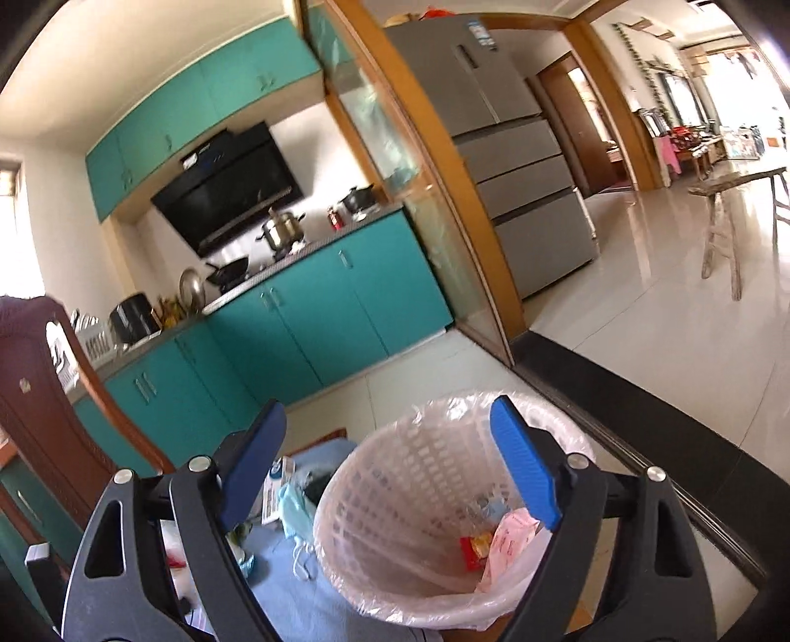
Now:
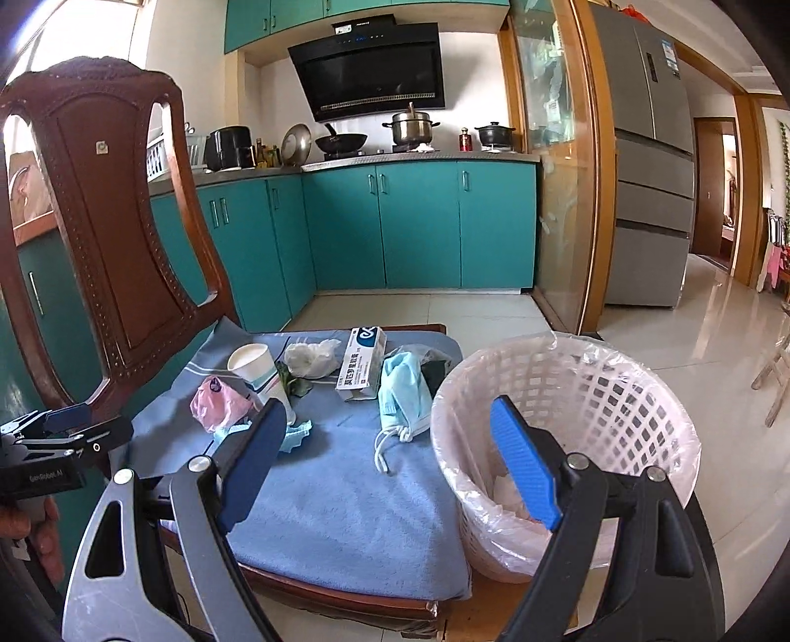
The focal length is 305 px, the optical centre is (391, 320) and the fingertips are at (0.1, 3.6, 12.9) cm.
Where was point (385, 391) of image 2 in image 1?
[283, 520]
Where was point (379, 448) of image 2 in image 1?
[296, 562]
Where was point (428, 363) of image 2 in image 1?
[311, 484]
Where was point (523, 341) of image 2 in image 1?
[386, 429]
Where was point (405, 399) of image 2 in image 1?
[297, 522]
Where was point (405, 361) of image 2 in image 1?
[286, 493]
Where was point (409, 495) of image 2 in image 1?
[326, 592]
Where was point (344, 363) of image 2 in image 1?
[264, 499]
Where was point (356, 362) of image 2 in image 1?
[271, 496]
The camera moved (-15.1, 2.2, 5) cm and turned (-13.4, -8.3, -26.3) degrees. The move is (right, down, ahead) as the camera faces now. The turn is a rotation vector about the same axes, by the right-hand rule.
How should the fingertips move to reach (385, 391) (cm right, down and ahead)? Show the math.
Match in image 1: (283, 520)
Lens distortion: too large to triangulate
Depth ≈ 29.7 cm
Right of the camera = (x − centre x) × depth / focal length = (385 − 391) × 29.7 / 305 = -0.6 cm
Down from the camera = (y − centre y) × depth / focal length = (391 − 320) × 29.7 / 305 = 6.9 cm
From the fingertips = (right, down, depth) − fingertips = (-0.6, 6.9, 29.7) − (0.1, 3.6, 12.9) = (-0.7, 3.3, 16.8) cm
Between the fingers? no
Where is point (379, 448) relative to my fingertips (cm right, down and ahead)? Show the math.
Match in image 1: (296, 562)
Lens distortion: too large to triangulate
Depth ≈ 28.0 cm
Right of the camera ≈ -1.2 cm
Down from the camera ≈ 12.5 cm
From the fingertips = (right, down, depth) − fingertips = (-1.2, 12.5, 28.0) − (0.1, 3.6, 12.9) = (-1.3, 8.9, 15.1) cm
Between the fingers? no
